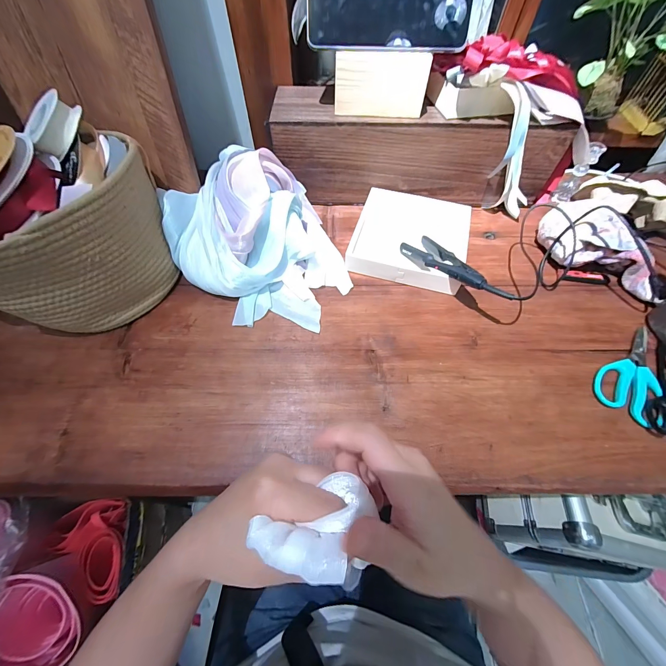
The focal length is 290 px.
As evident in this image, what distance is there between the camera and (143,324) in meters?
0.489

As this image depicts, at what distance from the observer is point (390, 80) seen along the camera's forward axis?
49.2 cm

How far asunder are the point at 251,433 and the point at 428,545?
0.279 meters

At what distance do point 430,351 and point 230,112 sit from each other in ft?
2.307

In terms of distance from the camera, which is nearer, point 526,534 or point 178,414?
point 178,414

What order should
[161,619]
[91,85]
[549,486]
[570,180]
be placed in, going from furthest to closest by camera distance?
1. [570,180]
2. [91,85]
3. [549,486]
4. [161,619]

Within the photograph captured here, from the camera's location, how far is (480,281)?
44.4 cm

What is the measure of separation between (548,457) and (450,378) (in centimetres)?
15.0

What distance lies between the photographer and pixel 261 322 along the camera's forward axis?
1.598ft

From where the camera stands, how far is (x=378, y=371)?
0.442m

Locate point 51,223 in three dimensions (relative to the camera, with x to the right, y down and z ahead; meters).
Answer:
(-0.320, -0.125, 0.335)

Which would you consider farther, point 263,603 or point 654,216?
point 654,216

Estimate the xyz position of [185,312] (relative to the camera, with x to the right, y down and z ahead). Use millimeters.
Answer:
(-249, -35, 499)

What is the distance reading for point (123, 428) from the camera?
1.306 ft

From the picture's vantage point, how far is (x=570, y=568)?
0.648 m

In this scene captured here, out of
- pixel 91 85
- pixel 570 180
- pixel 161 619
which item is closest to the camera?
pixel 161 619

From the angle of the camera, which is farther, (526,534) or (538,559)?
(538,559)

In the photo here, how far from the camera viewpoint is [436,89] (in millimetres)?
541

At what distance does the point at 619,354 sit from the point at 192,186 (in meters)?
0.770

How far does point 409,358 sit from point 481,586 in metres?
0.295

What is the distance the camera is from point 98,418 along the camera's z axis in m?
0.409

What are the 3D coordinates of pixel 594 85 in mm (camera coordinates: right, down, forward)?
(553, -523, 623)

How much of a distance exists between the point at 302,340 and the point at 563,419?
0.387 m
